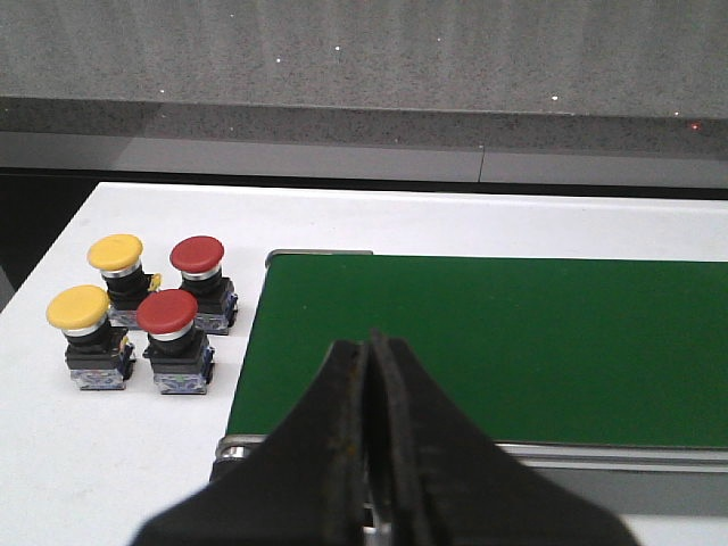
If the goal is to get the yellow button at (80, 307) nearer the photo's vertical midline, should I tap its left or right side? Left
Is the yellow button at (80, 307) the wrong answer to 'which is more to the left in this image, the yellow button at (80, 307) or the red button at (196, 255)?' No
